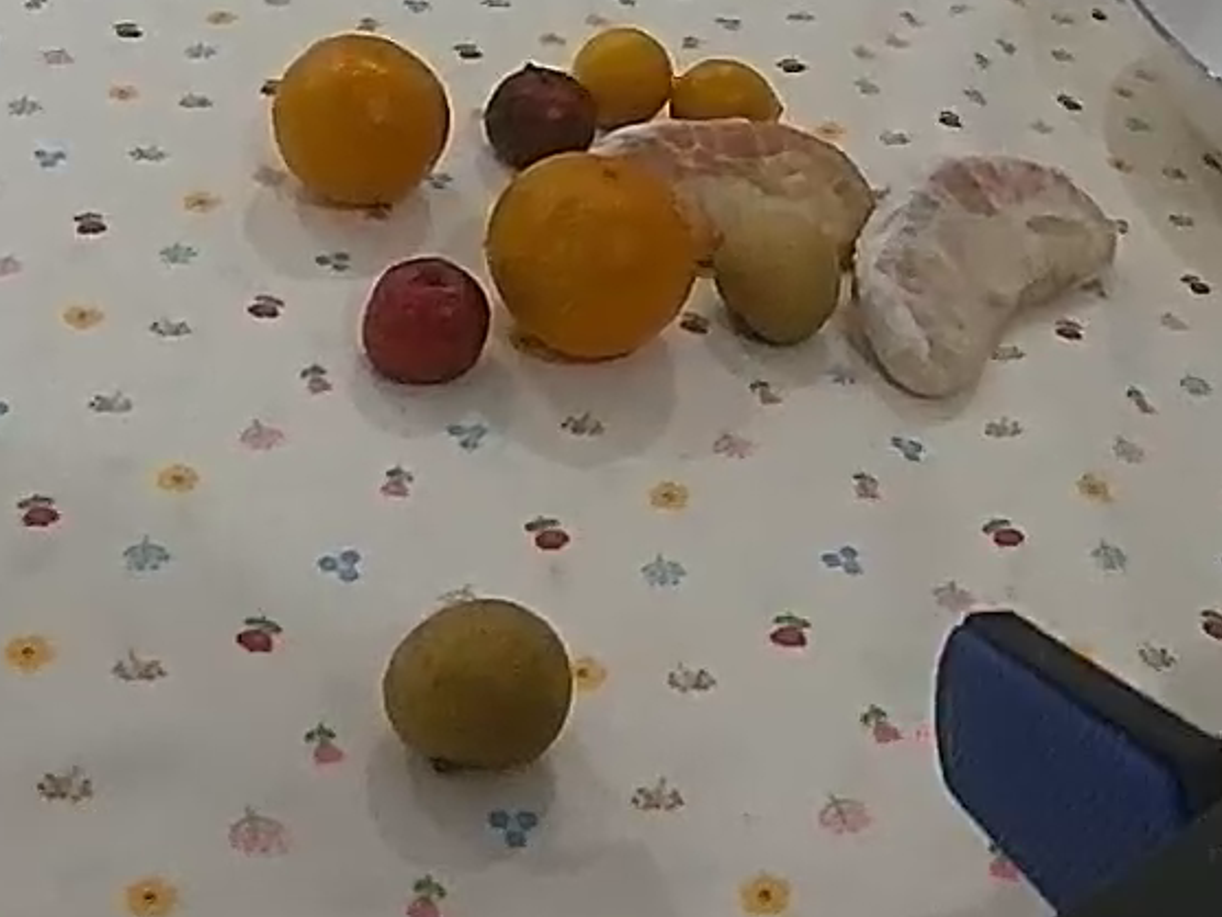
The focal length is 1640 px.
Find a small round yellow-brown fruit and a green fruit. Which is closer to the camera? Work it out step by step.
Small round yellow-brown fruit: pixel (481, 678), depth ~ 23.1 cm
Green fruit: pixel (773, 253), depth ~ 33.1 cm
Comparison: 23.1 < 33.1
Closer: small round yellow-brown fruit
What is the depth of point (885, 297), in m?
0.33
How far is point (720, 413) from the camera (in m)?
0.31
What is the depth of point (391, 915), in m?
0.22
